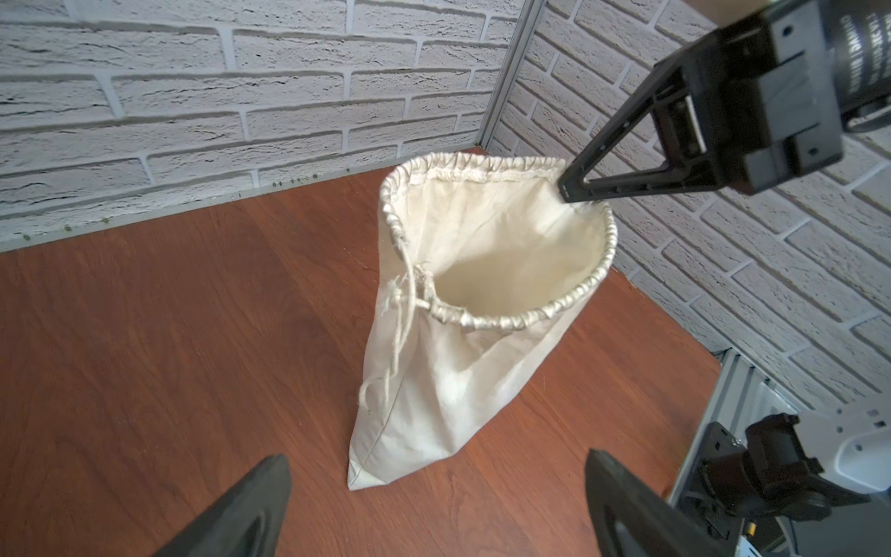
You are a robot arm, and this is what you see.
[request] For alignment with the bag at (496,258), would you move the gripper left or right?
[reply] right
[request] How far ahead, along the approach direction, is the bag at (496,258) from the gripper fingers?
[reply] 152 mm
